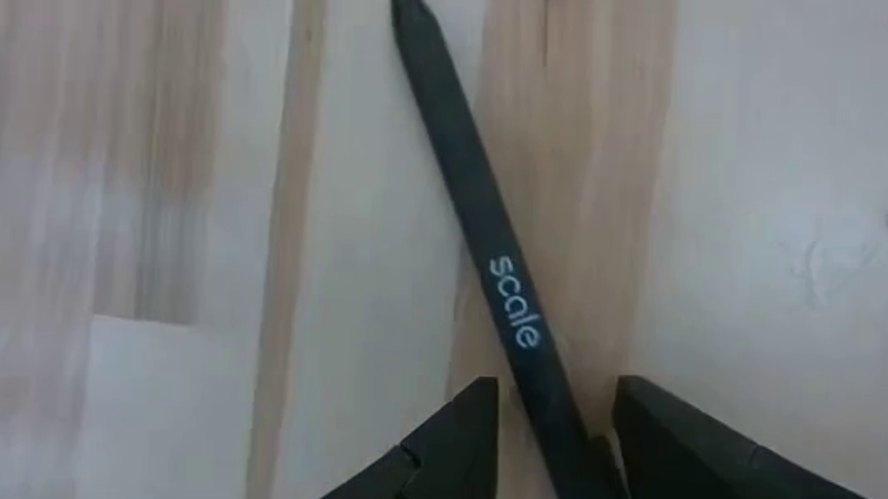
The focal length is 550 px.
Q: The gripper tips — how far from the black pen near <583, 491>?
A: 0.7 in
